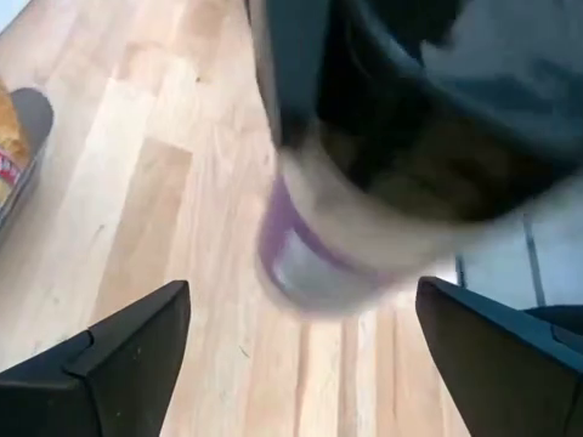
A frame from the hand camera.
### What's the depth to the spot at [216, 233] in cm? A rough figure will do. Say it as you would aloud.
Thirty-seven centimetres.

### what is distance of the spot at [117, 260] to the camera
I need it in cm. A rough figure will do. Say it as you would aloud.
Thirty-two centimetres.

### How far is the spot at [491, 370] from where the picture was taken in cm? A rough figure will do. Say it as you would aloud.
Eight centimetres.

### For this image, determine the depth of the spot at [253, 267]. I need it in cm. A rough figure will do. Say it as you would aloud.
Thirty-eight centimetres.

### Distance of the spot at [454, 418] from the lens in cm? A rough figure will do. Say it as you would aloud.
Forty-five centimetres.

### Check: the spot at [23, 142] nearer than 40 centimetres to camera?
Yes.

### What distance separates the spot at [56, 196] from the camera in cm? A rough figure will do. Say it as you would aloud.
Thirty-one centimetres.

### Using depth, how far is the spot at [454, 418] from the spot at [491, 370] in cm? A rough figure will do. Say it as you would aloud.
Forty-four centimetres.

